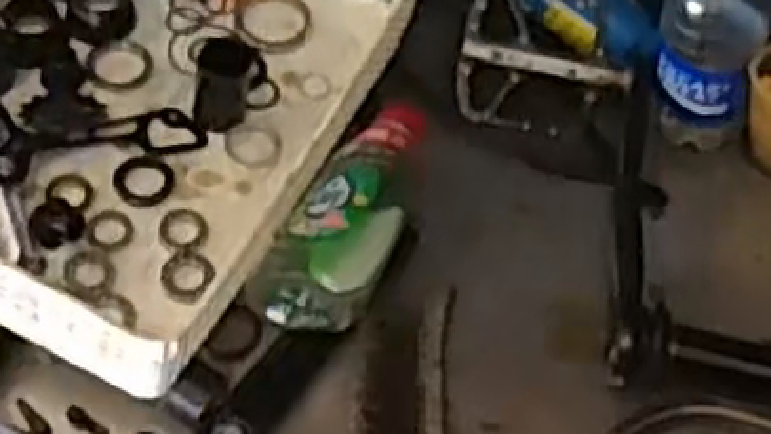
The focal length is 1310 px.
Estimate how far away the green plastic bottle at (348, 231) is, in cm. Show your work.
Edges: (422, 110), (287, 329)
True size ≈ 15.0 cm
Size in pixels = √((422 - 287)² + (329 - 110)²) = 257 px
Distance = focal length · true size / size in pixels = 1310 · 15.0 / 257 = 76.5 cm
